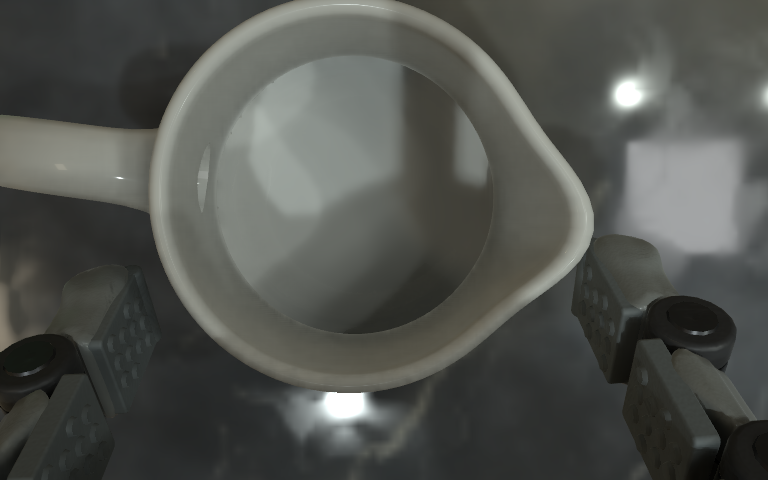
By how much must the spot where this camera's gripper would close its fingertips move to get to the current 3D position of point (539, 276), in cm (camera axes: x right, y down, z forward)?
(2.8, -0.3, -2.5)

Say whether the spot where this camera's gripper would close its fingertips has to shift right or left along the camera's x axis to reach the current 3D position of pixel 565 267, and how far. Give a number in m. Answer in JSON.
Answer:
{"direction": "right", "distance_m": 0.032}

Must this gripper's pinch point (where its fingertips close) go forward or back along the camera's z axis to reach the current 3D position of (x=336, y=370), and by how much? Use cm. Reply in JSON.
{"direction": "back", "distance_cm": 2.3}

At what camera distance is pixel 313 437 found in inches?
8.21

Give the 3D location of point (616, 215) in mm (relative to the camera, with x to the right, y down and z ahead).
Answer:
(71, -8, 204)

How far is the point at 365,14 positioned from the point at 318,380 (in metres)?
0.057

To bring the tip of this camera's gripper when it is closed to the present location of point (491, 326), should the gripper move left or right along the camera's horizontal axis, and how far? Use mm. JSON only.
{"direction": "right", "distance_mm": 21}

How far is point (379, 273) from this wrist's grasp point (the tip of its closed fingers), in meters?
0.023

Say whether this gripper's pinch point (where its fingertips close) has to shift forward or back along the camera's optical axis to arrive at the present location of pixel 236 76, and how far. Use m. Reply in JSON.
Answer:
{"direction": "back", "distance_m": 0.020}

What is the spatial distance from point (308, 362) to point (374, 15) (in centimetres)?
5.6

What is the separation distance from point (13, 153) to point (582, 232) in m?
0.095

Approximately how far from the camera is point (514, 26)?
20.0cm

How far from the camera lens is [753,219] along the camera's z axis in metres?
0.205

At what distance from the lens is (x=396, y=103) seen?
0.150 m

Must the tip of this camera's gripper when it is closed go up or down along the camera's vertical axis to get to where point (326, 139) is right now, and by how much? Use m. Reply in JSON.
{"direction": "up", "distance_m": 0.031}

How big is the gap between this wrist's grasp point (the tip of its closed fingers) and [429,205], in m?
0.031

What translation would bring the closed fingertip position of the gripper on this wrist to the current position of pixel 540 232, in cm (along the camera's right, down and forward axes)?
(3.0, -1.0, -1.8)

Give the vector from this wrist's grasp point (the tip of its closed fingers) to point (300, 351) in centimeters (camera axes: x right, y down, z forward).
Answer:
(-1.0, 1.0, -1.8)

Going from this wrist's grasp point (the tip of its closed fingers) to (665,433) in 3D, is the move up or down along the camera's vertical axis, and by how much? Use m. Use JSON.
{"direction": "down", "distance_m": 0.019}

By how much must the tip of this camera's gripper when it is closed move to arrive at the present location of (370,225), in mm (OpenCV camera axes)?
(1, -12, 22)
